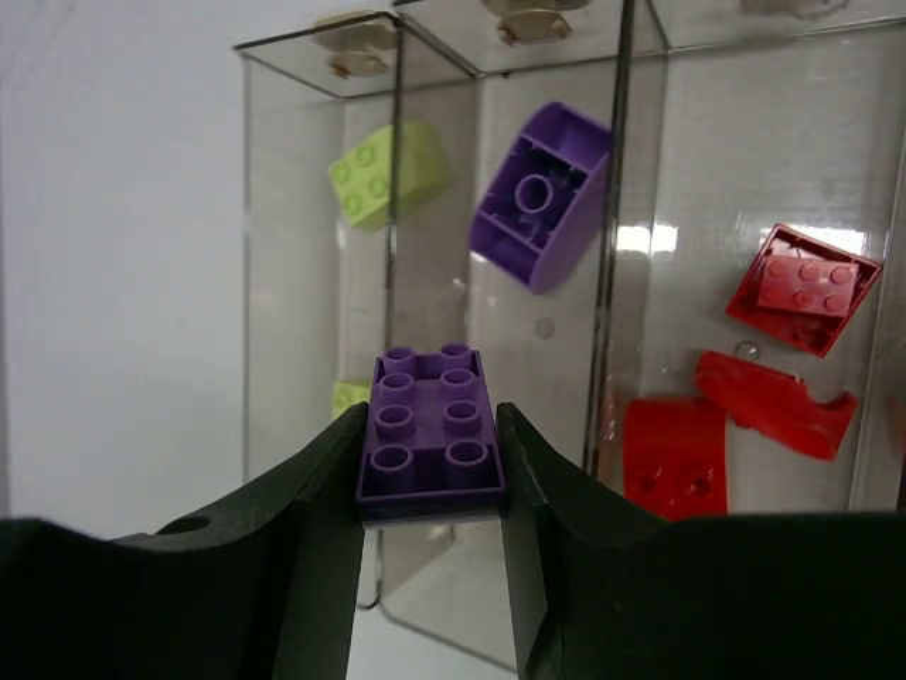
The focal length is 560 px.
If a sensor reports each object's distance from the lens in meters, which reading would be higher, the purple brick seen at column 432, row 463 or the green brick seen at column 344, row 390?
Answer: the green brick
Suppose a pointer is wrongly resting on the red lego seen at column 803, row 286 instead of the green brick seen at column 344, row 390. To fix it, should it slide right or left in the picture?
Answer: left
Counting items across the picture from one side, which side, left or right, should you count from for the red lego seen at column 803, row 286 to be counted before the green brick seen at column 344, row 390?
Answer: right
